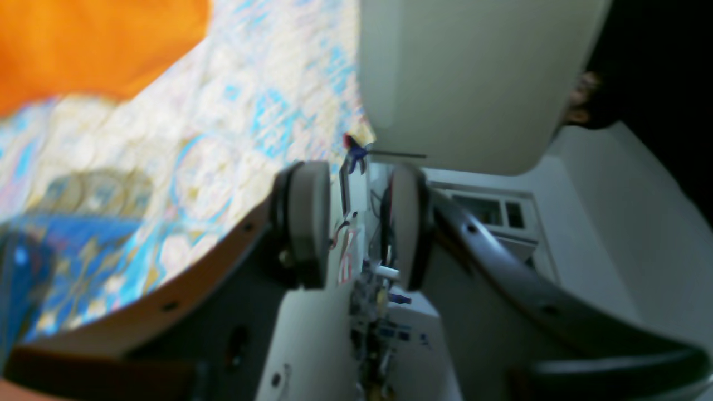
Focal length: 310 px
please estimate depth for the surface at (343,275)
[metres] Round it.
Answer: 0.96 m
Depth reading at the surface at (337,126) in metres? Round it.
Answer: 0.68 m
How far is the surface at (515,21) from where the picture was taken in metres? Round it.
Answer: 0.64 m
